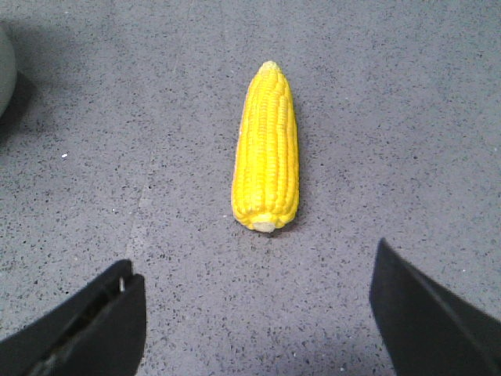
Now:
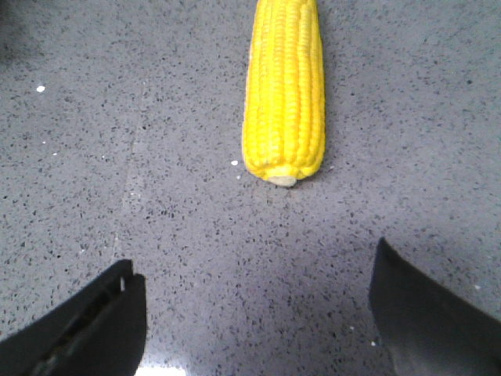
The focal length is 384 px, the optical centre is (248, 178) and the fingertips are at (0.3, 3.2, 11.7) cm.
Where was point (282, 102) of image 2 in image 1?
[264, 164]
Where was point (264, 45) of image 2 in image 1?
[250, 123]
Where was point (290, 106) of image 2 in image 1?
[270, 167]
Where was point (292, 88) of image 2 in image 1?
[272, 154]
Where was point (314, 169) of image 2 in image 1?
[290, 218]
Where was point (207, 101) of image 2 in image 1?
[204, 167]
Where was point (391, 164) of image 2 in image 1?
[354, 219]
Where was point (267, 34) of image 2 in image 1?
[253, 116]
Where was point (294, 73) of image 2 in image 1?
[274, 143]
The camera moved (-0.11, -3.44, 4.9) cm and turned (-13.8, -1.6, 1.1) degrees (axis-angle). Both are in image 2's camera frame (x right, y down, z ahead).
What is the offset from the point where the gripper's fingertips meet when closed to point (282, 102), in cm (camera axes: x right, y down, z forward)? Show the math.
Match in image 1: (264, 164)
Lens distortion: small
Without the rotation = (264, 164) rotated by (13.8, 1.6, -1.1) degrees = (274, 68)
Shift in y = 68 - 102 = -34 px
Pixels from centre = 68 - 178 = -110 px
Depth = (focal length * move down - pixels from centre * move ahead) / shift = (384 * (-3.44) - (-110) * 4.9) / (-34) = (-1320.96 - (-539)) / (-34) = -781.96 / (-34) = 23.0 cm
Right of the camera = (x - centre x) * depth / focal length = (282 - 248) * 23.0 / 384 = 2.0 cm
Down from the camera = (y - centre y) * depth / focal length = (102 - 178) * 23.0 / 384 = -4.6 cm
From the fingertips = (right, down, depth) - fingertips = (2.0, -4.6, 23.0) - (0.3, 3.2, 11.7) = (1.7, -7.8, 11.3) cm
Between the fingers? no
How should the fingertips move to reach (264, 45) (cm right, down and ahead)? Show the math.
Match in image 1: (250, 123)
Lens distortion: small
Without the rotation = (250, 123) rotated by (13.8, 1.6, -1.1) degrees = (259, 23)
Shift in y = 23 - 45 = -22 px
Pixels from centre = 23 - 178 = -155 px
Depth = (focal length * move down - pixels from centre * move ahead) / shift = (384 * (-3.44) - (-155) * 4.9) / (-22) = (-1320.96 - (-759.5)) / (-22) = -561.46 / (-22) = 25.5 cm
Right of the camera = (x - centre x) * depth / focal length = (264 - 248) * 25.5 / 384 = 1.1 cm
Down from the camera = (y - centre y) * depth / focal length = (45 - 178) * 25.5 / 384 = -8.8 cm
From the fingertips = (right, down, depth) - fingertips = (1.1, -8.8, 25.5) - (0.3, 3.2, 11.7) = (0.8, -12.0, 13.8) cm
Between the fingers? no
